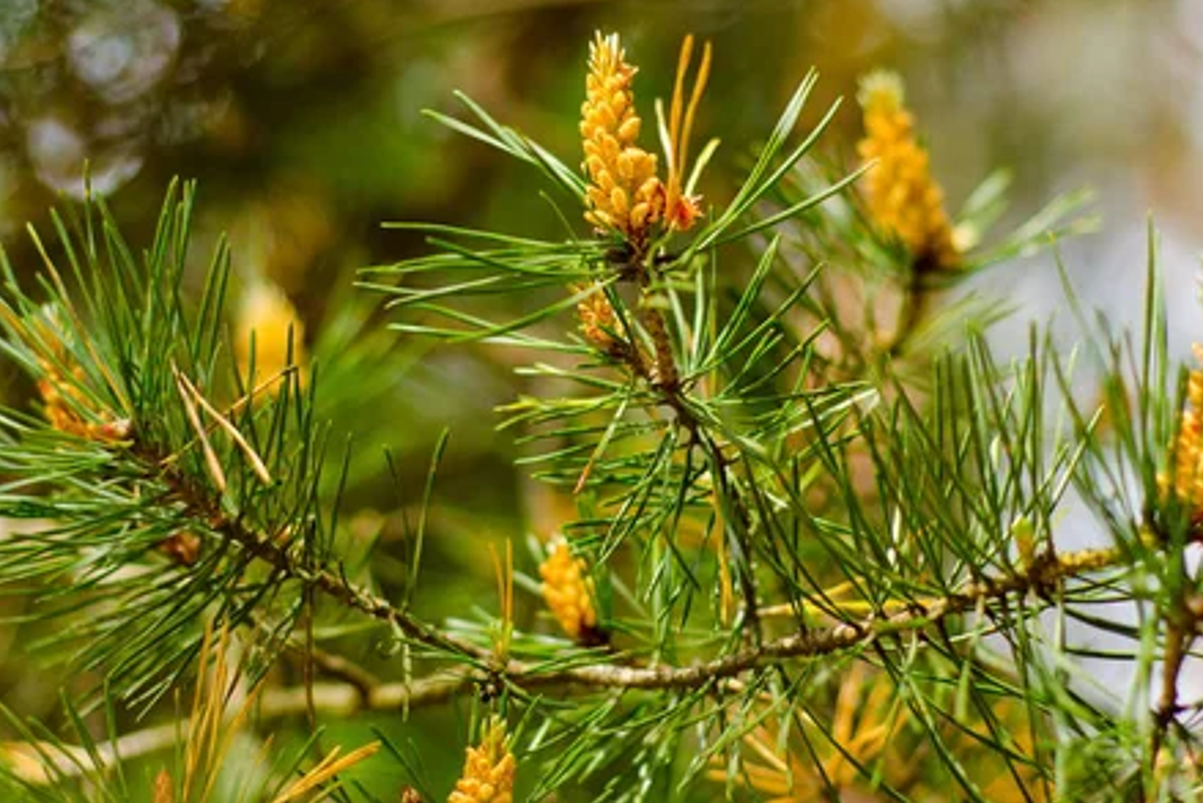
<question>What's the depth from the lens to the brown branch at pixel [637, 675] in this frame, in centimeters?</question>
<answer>about 31.0 cm</answer>
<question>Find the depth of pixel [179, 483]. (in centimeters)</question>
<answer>about 29.6 cm</answer>
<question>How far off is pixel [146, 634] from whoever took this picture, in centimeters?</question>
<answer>about 31.2 cm</answer>
